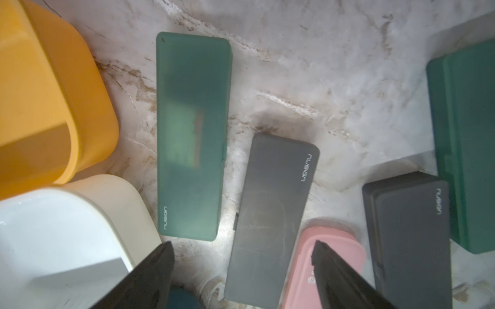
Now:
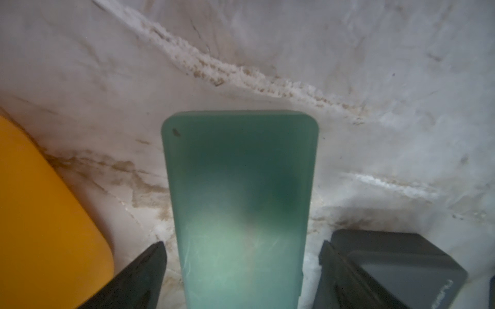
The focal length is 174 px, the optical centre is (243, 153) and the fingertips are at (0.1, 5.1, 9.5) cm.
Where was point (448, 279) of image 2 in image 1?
[309, 154]
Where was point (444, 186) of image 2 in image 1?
[320, 109]
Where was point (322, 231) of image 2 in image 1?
[247, 132]
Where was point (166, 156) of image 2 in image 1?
[157, 62]
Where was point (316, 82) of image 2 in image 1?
[242, 34]
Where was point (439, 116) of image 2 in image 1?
[311, 62]
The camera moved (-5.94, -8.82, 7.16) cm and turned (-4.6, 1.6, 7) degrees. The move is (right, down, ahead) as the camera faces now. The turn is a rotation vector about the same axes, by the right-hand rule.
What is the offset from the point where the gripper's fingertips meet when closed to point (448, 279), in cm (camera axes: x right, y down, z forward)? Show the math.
Same point in image 1: (309, 154)
Lens distortion: small
With the camera's turn undone = (309, 154) rotated by (4.6, -1.6, -7) degrees = (303, 132)
Disparity in y = 132 - 279 = -147 px
Pixels from centre = 132 - 153 = -21 px
Depth = (focal length * move down - pixels from centre * move ahead) / disparity = (174 * (-8.82) - (-21) * 7.16) / (-147) = (-1534.68 - (-150.36)) / (-147) = -1384.32 / (-147) = 9.4 cm
Right of the camera ≈ 11.1 cm
Down from the camera ≈ 6.4 cm
From the fingertips = (right, down, depth) - fingertips = (11.1, 6.4, 9.4) - (0.1, 5.1, 9.5) = (11.0, 1.3, -0.1) cm
Between the fingers? no
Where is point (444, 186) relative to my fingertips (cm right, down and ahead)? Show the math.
Same point in image 1: (320, 109)
Lens distortion: small
With the camera's turn undone = (320, 109) rotated by (4.6, -1.6, -7) degrees = (309, 85)
Disparity in x = 309 - 444 = -135 px
Pixels from centre = 309 - 243 = 66 px
Depth = (focal length * move right - pixels from centre * move ahead) / disparity = (174 * (-5.94) - 66 * 7.16) / (-135) = (-1033.56 - 472.56) / (-135) = -1506.12 / (-135) = 11.2 cm
Right of the camera = (x - centre x) * depth / focal length = (444 - 243) * 11.2 / 174 = 12.9 cm
Down from the camera = (y - centre y) * depth / focal length = (186 - 153) * 11.2 / 174 = 2.1 cm
From the fingertips = (right, down, depth) - fingertips = (12.9, 2.1, 11.2) - (0.1, 5.1, 9.5) = (12.8, -3.0, 1.7) cm
Between the fingers? no
